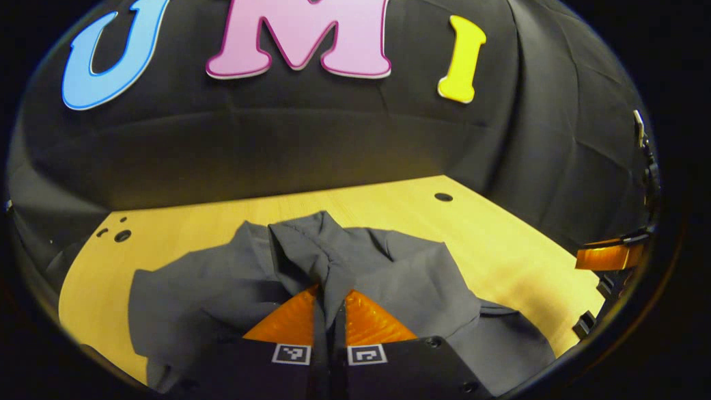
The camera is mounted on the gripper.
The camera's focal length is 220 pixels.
[request] At what distance from the camera does the dark grey collared shirt seen at (414,274) appear? Round it.
[reply] I'd say 31cm.
[request] Am I right that the spot at pixel (251,234) is closer to the camera than the spot at pixel (305,132), or not?
[reply] Yes
[request] Give an estimate of the distance between the dark grey collared shirt seen at (414,274) and the yellow wooden table seen at (509,240). Round it.
[reply] It's about 30cm.
[request] Which is nearer to us in this shot, the yellow wooden table seen at (509,240) or the spot at pixel (186,276)?
[reply] The spot at pixel (186,276) is closer.
